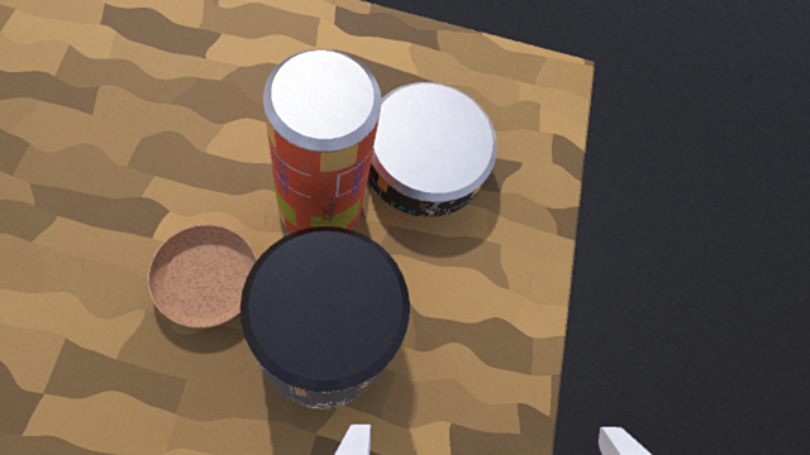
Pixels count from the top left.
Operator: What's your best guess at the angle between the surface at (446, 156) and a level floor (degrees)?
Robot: 0 degrees
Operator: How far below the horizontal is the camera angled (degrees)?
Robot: 68 degrees
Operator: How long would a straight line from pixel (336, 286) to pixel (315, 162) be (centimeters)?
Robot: 5.7 cm
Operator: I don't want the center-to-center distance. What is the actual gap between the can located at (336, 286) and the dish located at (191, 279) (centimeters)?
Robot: 1.1 cm
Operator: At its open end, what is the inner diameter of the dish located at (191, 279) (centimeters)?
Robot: 6.1 cm
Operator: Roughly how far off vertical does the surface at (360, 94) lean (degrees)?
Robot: 90 degrees
